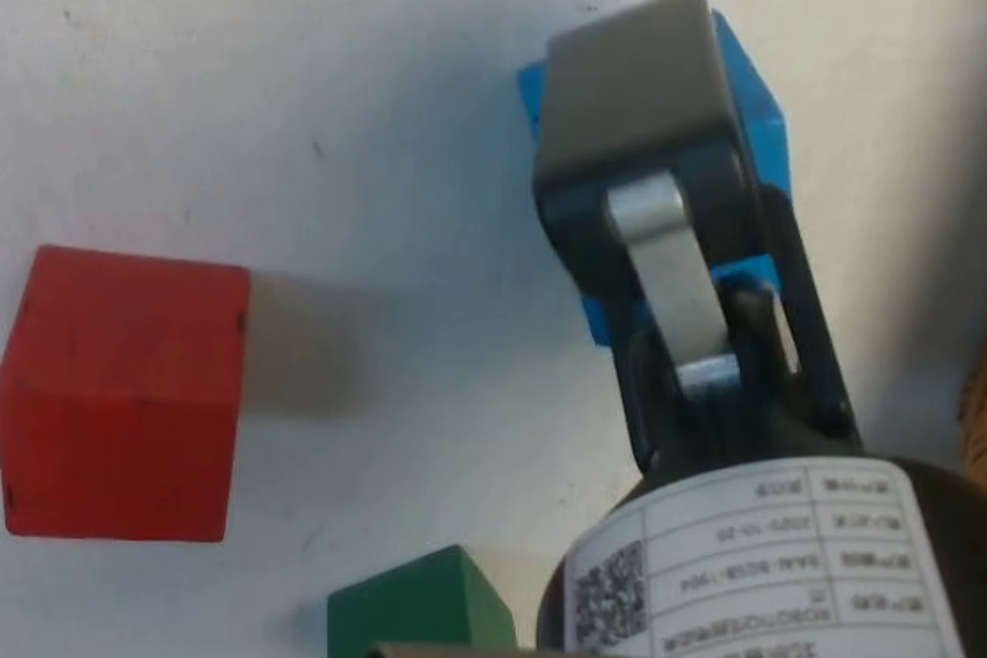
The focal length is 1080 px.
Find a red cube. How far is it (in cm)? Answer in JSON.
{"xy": [120, 370], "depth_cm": 24.0}
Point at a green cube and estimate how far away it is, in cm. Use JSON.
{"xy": [436, 600], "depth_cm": 35.2}
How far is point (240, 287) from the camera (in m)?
0.27
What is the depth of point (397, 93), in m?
0.25
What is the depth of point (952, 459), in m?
0.38
